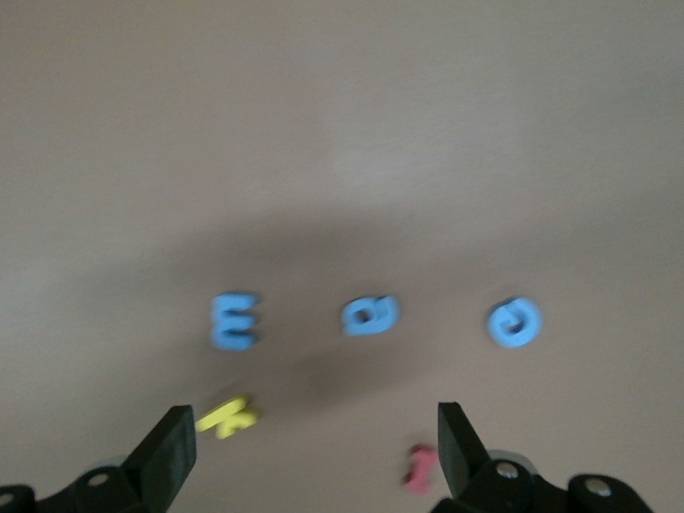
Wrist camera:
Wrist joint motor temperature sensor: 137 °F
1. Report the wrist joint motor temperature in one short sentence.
The wrist joint motor temperature is 137 °F.
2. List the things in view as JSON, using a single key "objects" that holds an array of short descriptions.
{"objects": ["blue letter shaped like an m or E", "blue letter shaped like an a", "blue ring-shaped letter", "yellow letter shaped like a k", "small pink-red letter-like piece", "two black gripper jaws"]}
3. How far does the blue letters at (369, 316) lie from the point of view of this shot? (Unit: inches)
around 11.0 inches
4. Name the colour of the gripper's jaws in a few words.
Black or very dark
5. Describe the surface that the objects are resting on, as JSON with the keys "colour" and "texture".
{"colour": "greyish beige", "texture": "smooth and plain"}
